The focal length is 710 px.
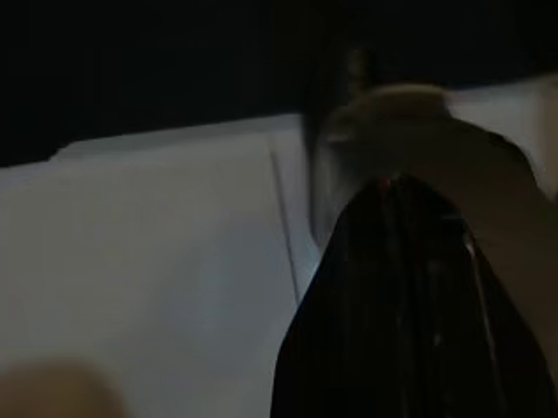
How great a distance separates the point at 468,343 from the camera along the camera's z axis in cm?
7.2

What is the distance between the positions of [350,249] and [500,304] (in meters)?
0.018

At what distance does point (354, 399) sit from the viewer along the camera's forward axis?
7.0cm

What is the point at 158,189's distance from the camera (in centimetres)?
65.5

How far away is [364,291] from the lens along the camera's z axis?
7.9 centimetres

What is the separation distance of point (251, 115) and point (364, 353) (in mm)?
561

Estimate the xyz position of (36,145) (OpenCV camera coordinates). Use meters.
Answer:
(-0.208, -0.056, 0.627)

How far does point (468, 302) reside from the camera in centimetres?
7.6

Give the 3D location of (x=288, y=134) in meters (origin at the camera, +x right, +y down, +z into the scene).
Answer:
(0.010, -0.068, 0.642)

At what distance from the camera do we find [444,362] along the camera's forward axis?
0.071 meters

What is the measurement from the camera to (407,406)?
0.069 m

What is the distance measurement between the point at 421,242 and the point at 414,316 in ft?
0.035

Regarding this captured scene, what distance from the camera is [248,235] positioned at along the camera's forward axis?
0.671m

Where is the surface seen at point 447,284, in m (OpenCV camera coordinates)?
(0.019, 0.008, 0.077)

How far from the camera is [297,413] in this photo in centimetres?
7.3
